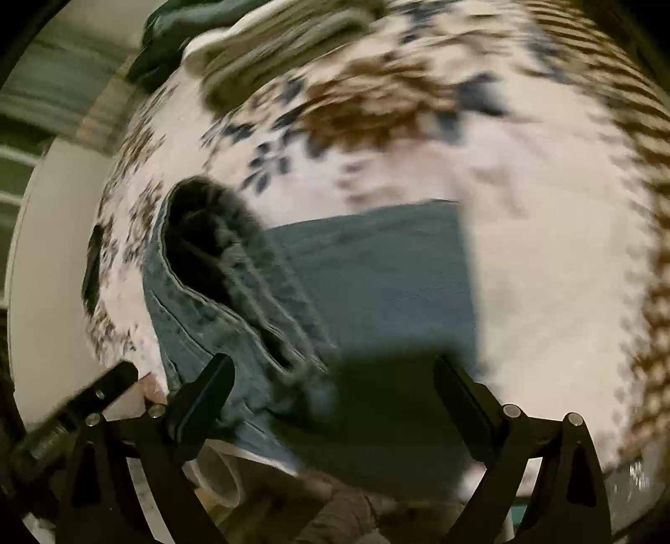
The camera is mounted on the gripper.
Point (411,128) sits 15.4 cm from the camera.
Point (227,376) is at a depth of 9.7 cm.
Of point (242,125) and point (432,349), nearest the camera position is point (432,349).
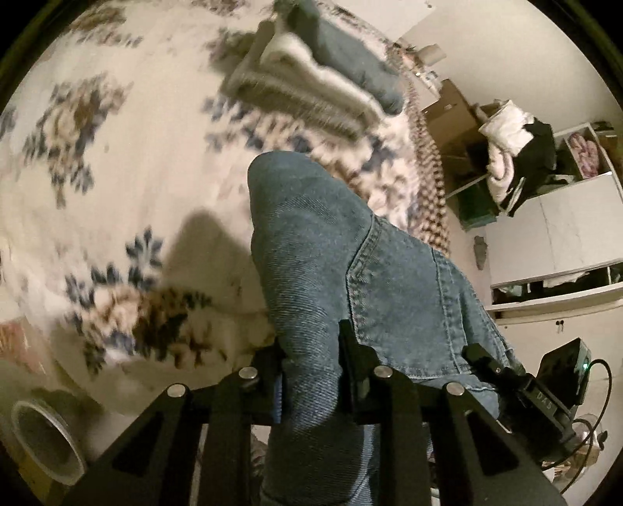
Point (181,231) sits 24.3 cm from the camera.
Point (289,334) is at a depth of 10.1 cm.
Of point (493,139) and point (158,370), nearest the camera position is point (158,370).
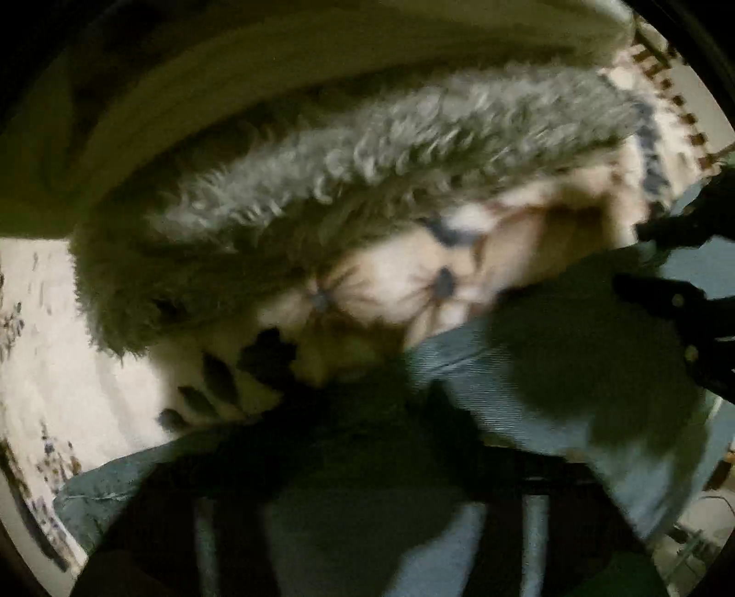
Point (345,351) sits 12.7 cm from the camera.
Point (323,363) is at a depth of 12.7 cm.
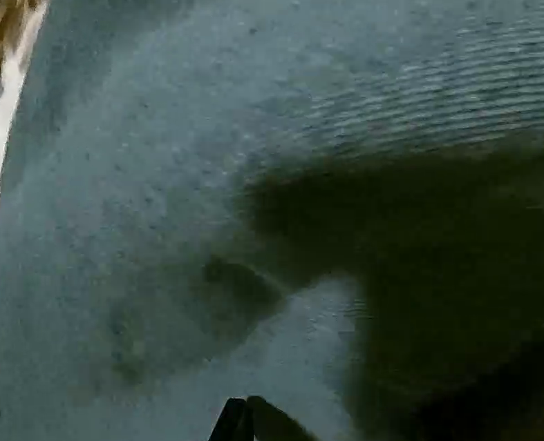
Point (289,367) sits 9.7 cm from the camera.
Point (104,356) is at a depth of 13.6 cm.
